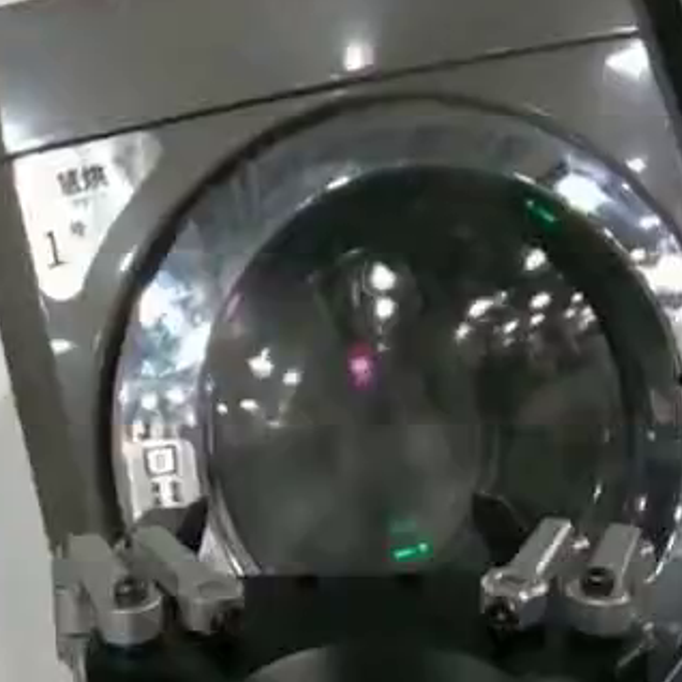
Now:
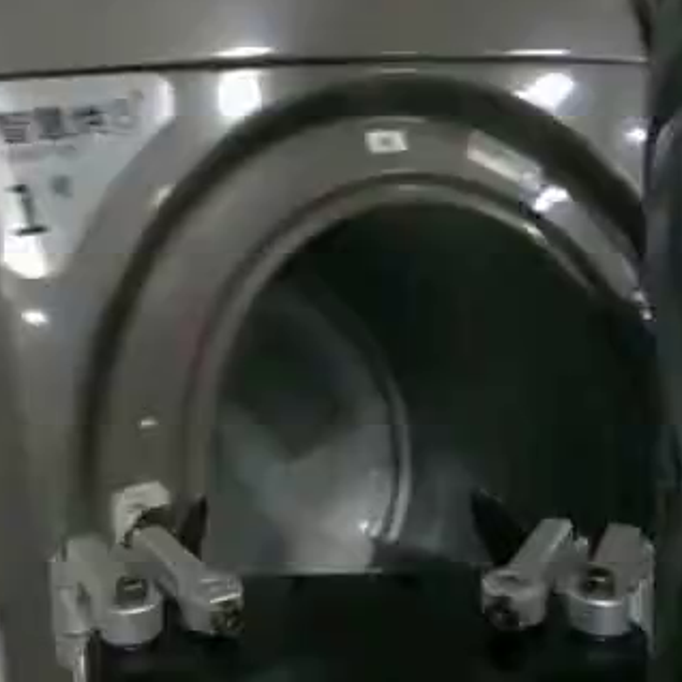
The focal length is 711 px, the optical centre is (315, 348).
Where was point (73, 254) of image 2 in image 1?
[86, 279]
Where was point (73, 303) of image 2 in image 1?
[88, 319]
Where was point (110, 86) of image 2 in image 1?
[113, 147]
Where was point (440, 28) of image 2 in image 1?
[401, 42]
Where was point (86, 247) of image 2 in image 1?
[95, 273]
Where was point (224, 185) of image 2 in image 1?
[198, 213]
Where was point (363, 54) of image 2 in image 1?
[324, 81]
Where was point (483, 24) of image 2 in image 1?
[447, 29]
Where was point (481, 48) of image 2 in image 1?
[444, 51]
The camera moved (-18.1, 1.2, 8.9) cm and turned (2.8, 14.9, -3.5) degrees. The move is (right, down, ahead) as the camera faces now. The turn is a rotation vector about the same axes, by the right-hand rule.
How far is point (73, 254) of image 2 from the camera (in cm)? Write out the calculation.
Same point in image 1: (86, 279)
Lens distortion: small
With the camera's turn undone = (86, 279) rotated by (-2.8, -14.9, 3.5) degrees = (-136, 286)
Shift in x = -136 − 73 = -209 px
Pixels from centre = -136 − 315 = -451 px
Depth = (focal length × move right − pixels from centre × move ahead) / shift = (711 × (-18.1) − (-451) × 8.9) / (-209) = (-12869.1 − (-4013.9)) / (-209) = -8855.2 / (-209) = 42.4 cm
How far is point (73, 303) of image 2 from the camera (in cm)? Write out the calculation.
Same point in image 1: (88, 319)
Lens distortion: small
With the camera's turn undone = (88, 319) rotated by (-2.8, -14.9, 3.5) degrees = (-138, 331)
Shift in x = -138 − 73 = -211 px
Pixels from centre = -138 − 315 = -453 px
Depth = (focal length × move right − pixels from centre × move ahead) / shift = (711 × (-18.1) − (-453) × 8.9) / (-211) = (-12869.1 − (-4031.7)) / (-211) = -8837.4 / (-211) = 41.9 cm
